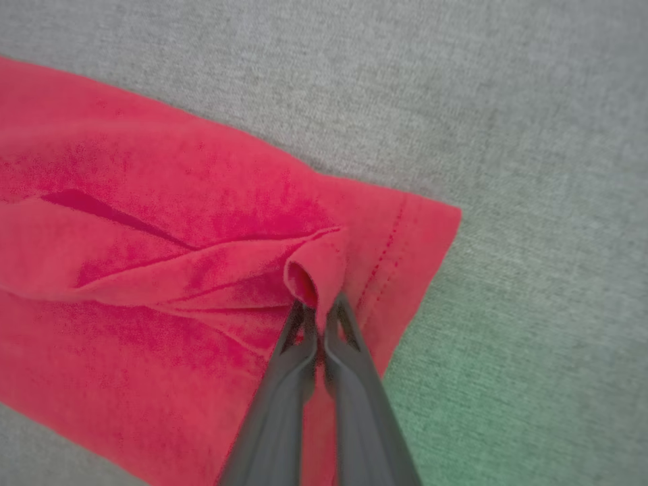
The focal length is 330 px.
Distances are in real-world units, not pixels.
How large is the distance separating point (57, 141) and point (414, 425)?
165 millimetres

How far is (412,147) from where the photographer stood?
11.4cm

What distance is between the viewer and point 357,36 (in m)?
0.123

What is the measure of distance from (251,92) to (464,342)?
115 mm

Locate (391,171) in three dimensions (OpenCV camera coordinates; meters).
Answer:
(0.023, -0.024, 0.114)

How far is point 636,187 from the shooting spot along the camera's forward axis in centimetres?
10.6

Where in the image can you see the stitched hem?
(397,229)

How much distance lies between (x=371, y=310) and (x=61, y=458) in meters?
0.137

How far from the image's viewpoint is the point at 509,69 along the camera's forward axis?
0.378 feet

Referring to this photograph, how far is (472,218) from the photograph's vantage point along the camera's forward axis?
0.358 feet

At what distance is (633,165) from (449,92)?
0.208 ft

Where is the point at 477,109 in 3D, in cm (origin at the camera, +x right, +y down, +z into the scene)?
(5.2, -4.6, 11.4)

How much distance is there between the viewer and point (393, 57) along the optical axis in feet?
0.393

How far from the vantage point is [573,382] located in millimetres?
101

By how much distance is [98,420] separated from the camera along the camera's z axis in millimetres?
121
